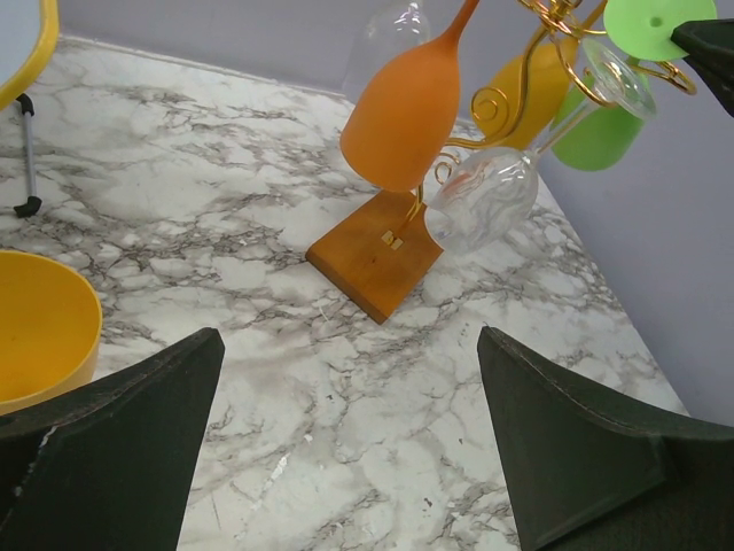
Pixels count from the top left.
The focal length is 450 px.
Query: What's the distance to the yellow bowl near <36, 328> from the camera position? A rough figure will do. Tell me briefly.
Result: Around 269 mm.
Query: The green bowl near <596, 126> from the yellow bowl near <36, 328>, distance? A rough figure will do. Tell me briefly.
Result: Close to 453 mm.
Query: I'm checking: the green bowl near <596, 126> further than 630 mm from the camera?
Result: No.
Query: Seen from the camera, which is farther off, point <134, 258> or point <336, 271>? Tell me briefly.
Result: Point <336, 271>, it's more distant.
